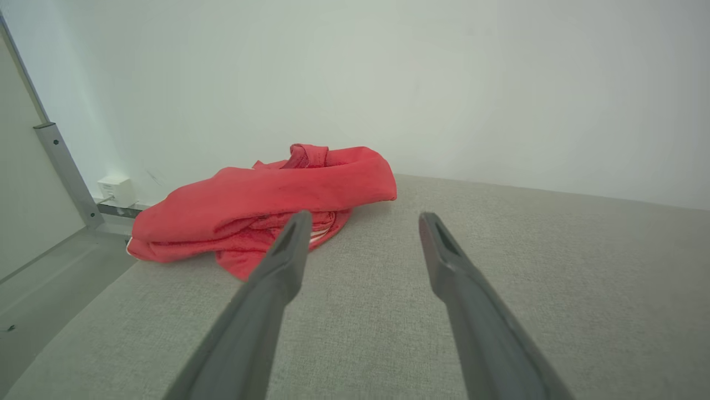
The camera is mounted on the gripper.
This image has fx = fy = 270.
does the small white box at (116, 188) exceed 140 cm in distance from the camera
No
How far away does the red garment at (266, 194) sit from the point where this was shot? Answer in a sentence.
The red garment at (266, 194) sits about 26.6 cm away.
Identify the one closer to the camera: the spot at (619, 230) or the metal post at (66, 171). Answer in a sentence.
The nearer one is the spot at (619, 230).
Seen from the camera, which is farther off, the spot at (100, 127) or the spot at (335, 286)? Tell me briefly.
Looks like the spot at (100, 127).
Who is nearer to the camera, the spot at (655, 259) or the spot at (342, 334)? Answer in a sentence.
The spot at (342, 334) is nearer.
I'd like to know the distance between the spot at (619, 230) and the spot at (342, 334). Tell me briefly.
Around 38.6 cm.
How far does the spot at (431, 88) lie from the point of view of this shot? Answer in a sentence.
The camera is 57.8 cm from the spot at (431, 88).
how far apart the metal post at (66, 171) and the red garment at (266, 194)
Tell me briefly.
82.8 cm
